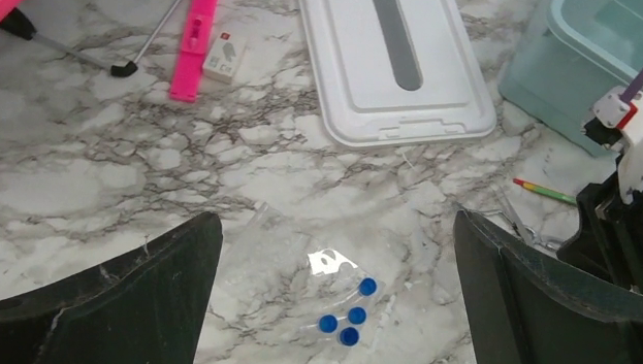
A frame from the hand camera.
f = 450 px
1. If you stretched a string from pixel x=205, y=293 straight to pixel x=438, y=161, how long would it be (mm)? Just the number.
399
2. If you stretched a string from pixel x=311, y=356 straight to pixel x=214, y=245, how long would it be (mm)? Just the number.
287
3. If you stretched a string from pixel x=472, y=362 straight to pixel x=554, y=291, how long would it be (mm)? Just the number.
391
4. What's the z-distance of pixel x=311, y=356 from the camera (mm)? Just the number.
399
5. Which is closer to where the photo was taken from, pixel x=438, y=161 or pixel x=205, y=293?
pixel x=205, y=293
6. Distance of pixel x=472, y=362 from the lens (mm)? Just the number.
423
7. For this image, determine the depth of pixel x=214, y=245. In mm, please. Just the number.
145
